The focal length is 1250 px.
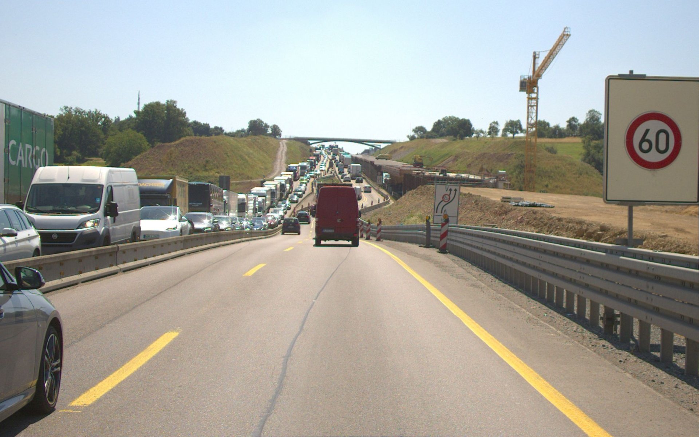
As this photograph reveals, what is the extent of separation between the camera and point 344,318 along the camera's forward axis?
1684 centimetres

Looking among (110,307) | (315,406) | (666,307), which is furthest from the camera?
(110,307)

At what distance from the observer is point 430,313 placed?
18.1 m

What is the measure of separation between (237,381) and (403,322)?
19.4ft

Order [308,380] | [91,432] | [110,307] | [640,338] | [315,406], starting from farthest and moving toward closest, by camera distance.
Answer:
[110,307] > [640,338] > [308,380] > [315,406] > [91,432]

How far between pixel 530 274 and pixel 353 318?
959 centimetres

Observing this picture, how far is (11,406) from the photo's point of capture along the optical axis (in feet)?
24.7

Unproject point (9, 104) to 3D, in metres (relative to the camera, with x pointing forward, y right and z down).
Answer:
(31.16, -8.45, -2.73)

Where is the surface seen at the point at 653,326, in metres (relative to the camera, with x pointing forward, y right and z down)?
(13.73, 3.37, 1.23)

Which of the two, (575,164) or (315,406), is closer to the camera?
(315,406)

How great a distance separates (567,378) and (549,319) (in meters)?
6.18

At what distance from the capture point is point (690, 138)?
1569 cm

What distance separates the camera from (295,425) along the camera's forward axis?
863 cm

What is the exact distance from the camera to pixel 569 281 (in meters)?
18.9

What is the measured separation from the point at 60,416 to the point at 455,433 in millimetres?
2818

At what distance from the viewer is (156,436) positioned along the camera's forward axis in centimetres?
820

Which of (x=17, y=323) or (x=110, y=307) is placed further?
(x=110, y=307)

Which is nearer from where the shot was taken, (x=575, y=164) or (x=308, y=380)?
(x=308, y=380)

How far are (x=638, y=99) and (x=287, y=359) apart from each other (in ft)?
20.0

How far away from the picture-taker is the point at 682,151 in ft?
51.5

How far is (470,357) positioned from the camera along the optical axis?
1279 cm

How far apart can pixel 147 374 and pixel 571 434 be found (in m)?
4.19

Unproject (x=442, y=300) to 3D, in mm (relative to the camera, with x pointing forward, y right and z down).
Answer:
(20488, 1561, 1420)
